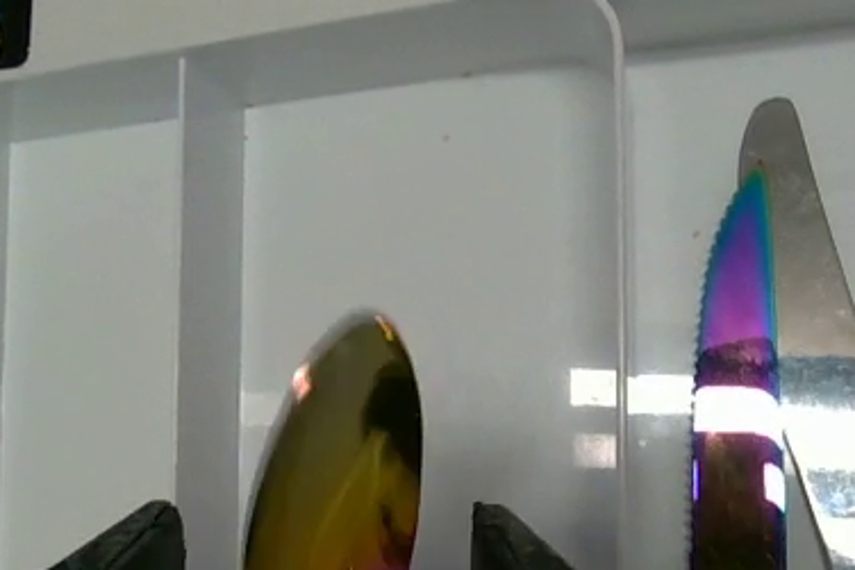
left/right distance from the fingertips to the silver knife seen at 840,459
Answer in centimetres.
11 centimetres to the right
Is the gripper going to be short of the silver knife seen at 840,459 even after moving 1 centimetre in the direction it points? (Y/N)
Y
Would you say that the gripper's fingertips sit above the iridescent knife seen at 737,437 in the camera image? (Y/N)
N
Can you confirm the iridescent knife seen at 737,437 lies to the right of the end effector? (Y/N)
Y
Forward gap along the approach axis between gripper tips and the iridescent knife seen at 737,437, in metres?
about 0.04 metres
